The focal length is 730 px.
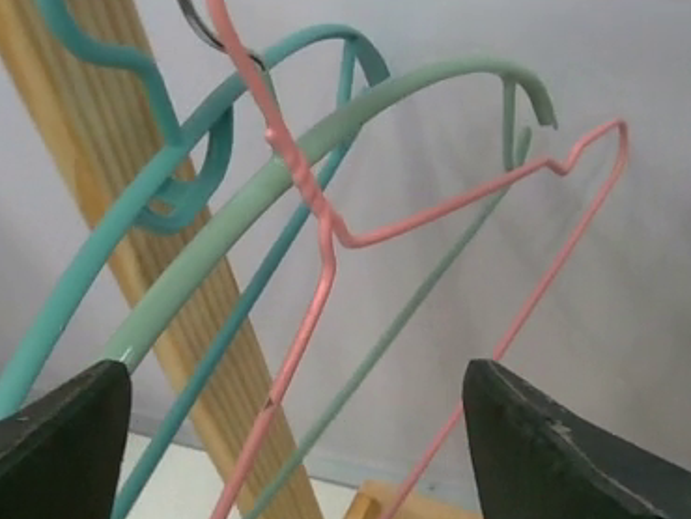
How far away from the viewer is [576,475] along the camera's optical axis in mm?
92

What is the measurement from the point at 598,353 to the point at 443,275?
0.396ft

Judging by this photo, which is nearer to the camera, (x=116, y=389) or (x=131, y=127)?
(x=116, y=389)

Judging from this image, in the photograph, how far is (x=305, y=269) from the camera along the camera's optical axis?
0.56m

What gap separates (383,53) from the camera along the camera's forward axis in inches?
16.39

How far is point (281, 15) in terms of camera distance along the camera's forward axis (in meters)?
0.42

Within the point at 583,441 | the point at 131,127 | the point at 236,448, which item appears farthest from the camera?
the point at 236,448

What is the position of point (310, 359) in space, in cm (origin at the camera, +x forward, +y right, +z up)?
(62.6, -3.0, -8.6)

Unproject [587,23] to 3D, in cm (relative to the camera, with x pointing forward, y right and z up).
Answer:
(37.0, 12.0, 11.7)

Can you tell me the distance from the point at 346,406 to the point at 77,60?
483 mm

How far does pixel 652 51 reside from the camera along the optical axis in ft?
1.21

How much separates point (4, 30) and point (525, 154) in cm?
30.1

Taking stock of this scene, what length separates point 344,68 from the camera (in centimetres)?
42.0

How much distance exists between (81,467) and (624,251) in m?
0.40

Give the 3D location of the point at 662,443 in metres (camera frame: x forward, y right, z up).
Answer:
(0.550, 0.236, -0.137)

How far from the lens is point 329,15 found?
1.355 ft

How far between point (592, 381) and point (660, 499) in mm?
479

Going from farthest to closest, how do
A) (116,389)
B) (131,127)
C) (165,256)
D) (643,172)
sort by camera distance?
(643,172) > (165,256) > (131,127) > (116,389)

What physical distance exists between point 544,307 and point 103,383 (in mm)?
414

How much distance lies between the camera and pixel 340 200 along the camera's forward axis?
50.0cm

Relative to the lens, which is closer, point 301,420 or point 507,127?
point 507,127

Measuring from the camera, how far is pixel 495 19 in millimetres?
384

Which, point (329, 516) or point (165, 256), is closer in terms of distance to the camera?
point (165, 256)
